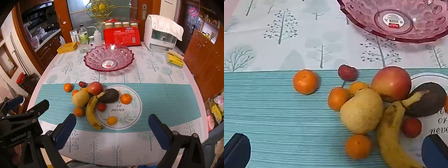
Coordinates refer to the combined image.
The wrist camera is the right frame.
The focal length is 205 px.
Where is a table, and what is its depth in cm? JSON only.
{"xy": [275, 39], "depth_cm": 46.6}
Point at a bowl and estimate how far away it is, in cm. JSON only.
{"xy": [396, 9], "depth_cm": 50.8}
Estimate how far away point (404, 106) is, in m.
0.317
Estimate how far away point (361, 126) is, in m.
0.291
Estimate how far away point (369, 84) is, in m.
0.387
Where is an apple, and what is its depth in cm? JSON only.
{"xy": [392, 84], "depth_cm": 31.9}
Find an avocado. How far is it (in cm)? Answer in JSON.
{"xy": [428, 100], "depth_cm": 30.8}
